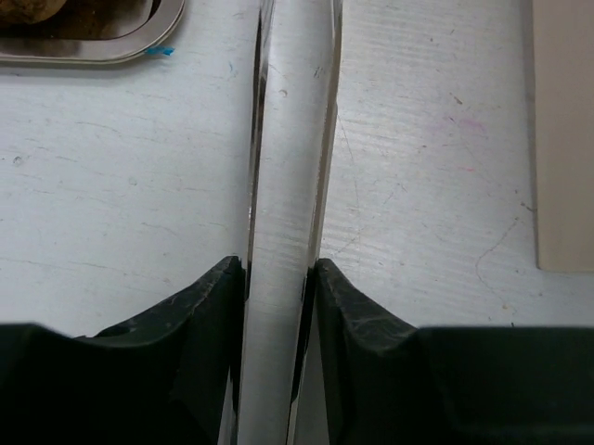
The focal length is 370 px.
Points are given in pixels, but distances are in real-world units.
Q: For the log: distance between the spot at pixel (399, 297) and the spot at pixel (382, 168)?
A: approx. 6cm
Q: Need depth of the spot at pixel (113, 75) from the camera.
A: approx. 17cm
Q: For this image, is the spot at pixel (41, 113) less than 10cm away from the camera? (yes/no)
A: no
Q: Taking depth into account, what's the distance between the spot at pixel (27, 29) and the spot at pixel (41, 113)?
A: approx. 4cm
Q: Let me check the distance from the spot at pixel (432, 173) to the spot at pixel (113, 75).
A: approx. 15cm
